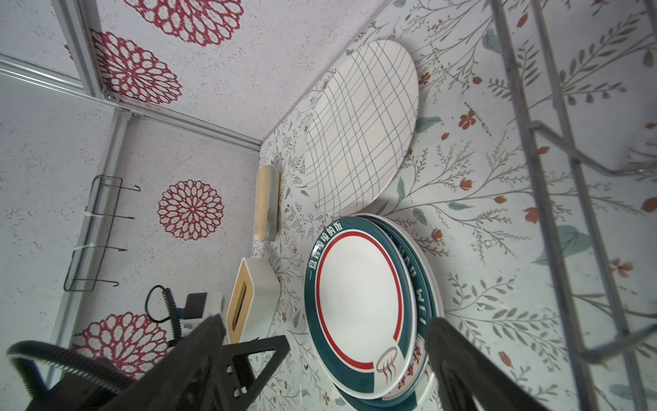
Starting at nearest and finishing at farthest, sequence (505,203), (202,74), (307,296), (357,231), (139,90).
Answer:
(505,203) → (357,231) → (307,296) → (202,74) → (139,90)

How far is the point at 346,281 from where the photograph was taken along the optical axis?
328mm

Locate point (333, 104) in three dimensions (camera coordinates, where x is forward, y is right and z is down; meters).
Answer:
(0.432, 0.015, -0.170)

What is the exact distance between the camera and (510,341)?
0.592 feet

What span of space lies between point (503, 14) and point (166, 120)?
78.0 centimetres

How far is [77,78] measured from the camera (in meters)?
0.560

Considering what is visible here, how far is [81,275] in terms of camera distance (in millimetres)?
511

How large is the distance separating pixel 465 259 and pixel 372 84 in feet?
0.862

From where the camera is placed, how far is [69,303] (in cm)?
49.6

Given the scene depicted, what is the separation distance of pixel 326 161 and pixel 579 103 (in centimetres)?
31.3

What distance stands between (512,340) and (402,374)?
0.316ft

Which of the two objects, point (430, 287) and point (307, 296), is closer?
point (430, 287)

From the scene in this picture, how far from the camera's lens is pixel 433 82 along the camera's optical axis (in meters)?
0.271

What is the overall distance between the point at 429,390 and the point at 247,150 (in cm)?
77.8

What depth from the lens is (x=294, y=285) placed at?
1.509 feet

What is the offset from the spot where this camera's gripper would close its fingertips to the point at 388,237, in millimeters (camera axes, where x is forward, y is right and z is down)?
(153, 67, -15)

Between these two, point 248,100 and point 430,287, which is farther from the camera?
point 248,100

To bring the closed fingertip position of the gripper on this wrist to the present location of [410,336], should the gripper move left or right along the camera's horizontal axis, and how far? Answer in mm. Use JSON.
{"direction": "right", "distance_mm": 78}

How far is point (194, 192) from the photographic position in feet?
2.262

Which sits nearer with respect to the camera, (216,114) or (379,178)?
(379,178)

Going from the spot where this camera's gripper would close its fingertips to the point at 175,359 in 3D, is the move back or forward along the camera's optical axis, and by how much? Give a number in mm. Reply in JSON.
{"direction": "back", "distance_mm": 26}

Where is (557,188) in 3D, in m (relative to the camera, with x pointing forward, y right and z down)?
(0.177, 0.179, -0.010)

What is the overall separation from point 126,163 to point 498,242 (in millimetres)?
807

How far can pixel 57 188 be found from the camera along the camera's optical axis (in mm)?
530

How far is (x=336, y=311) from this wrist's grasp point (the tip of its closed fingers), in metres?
0.248

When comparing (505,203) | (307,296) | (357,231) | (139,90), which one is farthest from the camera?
(139,90)

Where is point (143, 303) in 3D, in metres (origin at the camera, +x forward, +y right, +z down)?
(0.576, -0.458, 0.239)
